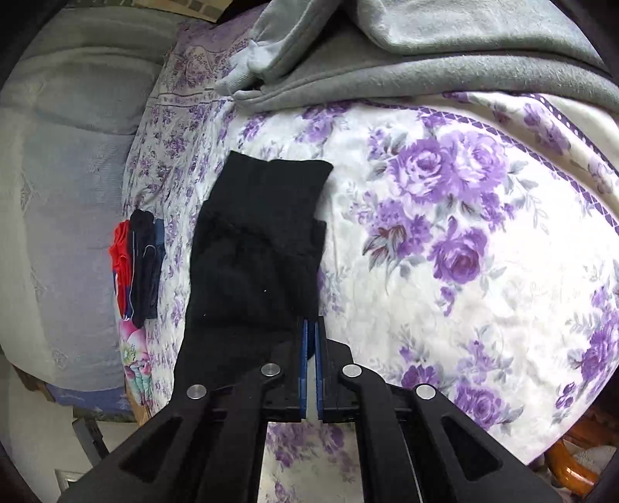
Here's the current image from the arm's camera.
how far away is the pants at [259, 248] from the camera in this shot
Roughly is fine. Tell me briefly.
About 131 millimeters from the camera.

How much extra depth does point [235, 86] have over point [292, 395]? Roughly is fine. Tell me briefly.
116 millimeters behind.

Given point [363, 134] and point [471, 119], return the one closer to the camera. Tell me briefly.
Point [471, 119], by the look of it.

